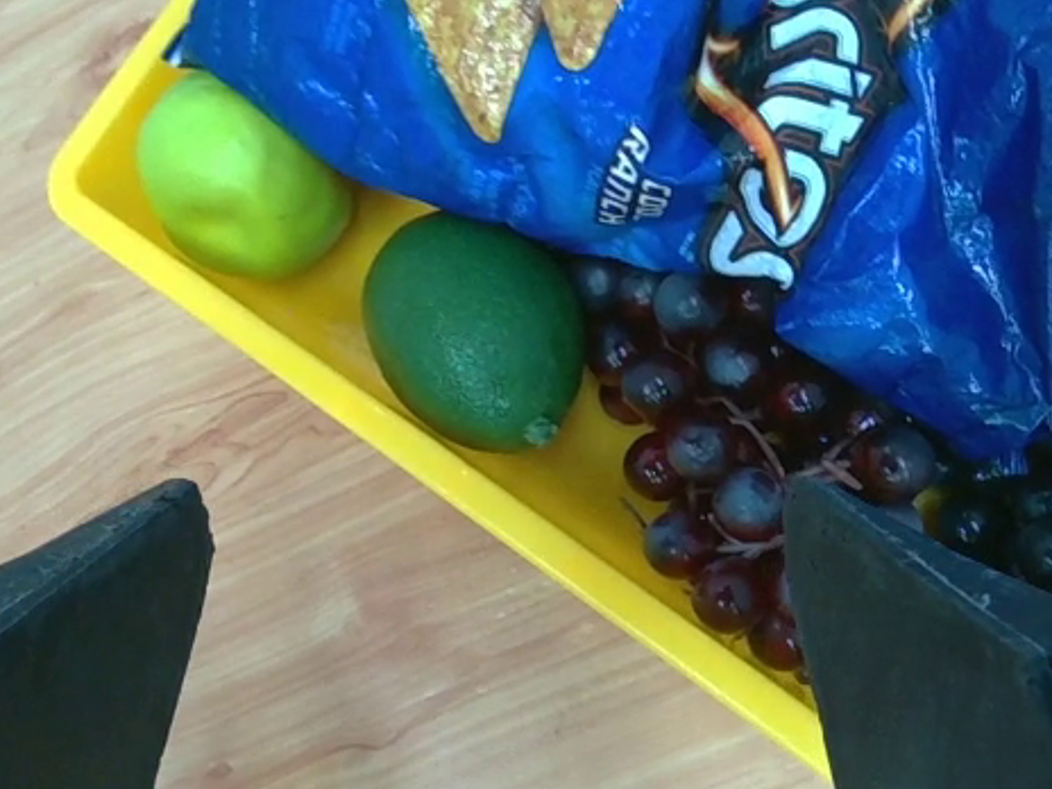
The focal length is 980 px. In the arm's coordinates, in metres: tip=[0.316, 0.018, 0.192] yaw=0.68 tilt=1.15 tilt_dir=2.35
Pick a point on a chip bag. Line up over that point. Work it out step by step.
Chip bag: at (815, 80)
Where the gripper would land: (581, 565)
Gap right in the picture ≈ 0.067 m
Gap up in the picture ≈ 0.108 m
Picture right, in the arm's axes = (cos(yaw), sin(yaw)) = (cos(0.68), sin(0.68)) = (0.778, 0.629)
Picture up, in the arm's axes = (-sin(yaw), cos(yaw)) = (-0.629, 0.778)
Move = gap right × picture right + gap up × picture up = 0.067 × (0.778, 0.629) + 0.108 × (-0.629, 0.778) = (-0.016, 0.126) m
New position = tip + move = (0.316, 0.018) + (-0.016, 0.126) = (0.300, 0.144) m
Distance to move = √((-0.016)² + 0.126²) = 0.127 m
Lined up before moving (within 0.02 m)? 0.127 ≥ 0.02, so no
